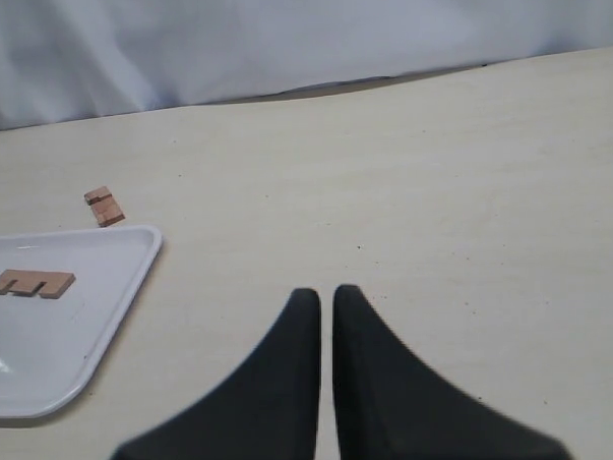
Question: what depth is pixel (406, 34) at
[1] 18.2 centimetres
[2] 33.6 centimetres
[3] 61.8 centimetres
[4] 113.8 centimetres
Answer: 3

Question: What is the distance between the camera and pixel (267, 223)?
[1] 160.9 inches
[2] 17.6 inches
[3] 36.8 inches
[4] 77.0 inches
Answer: 2

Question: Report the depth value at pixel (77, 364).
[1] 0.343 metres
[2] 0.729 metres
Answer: 1

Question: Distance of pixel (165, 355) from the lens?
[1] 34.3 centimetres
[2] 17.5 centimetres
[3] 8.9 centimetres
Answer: 1

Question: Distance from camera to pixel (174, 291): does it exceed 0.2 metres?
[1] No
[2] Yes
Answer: 2

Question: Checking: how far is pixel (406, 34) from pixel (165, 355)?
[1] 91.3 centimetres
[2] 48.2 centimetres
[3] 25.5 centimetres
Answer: 2

